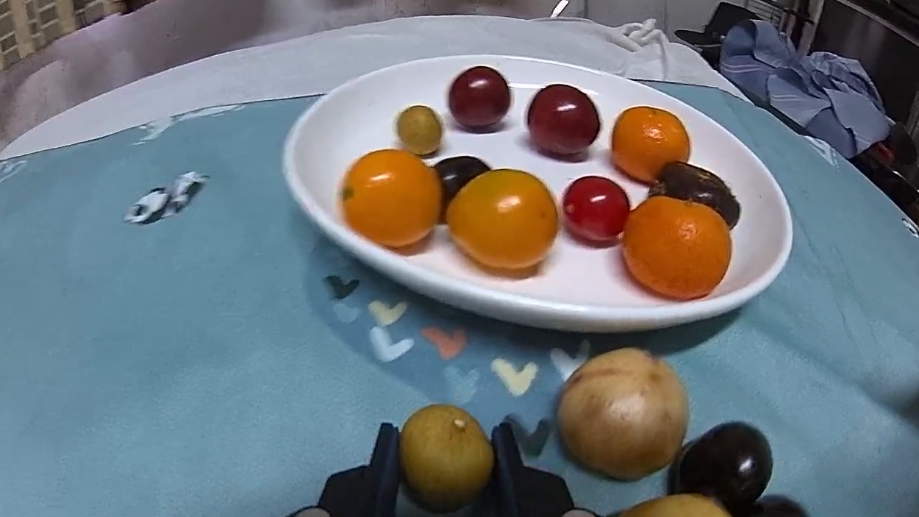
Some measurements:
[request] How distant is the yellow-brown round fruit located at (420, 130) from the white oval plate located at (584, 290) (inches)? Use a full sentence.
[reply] The estimated distance from the yellow-brown round fruit located at (420, 130) to the white oval plate located at (584, 290) is 4.7 in.
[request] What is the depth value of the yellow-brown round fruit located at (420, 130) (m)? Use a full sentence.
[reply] From the lens, the yellow-brown round fruit located at (420, 130) is about 0.220 m away.
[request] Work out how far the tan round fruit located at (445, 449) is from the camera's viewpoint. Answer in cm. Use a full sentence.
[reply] Relative to the camera, the tan round fruit located at (445, 449) sits at a depth of 10.6 cm.
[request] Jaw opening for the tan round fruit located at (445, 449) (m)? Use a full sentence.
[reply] The tan round fruit located at (445, 449) has a width of 0.023 m.
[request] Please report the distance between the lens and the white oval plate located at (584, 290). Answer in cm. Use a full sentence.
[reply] Relative to the camera, the white oval plate located at (584, 290) sits at a depth of 16.8 cm.
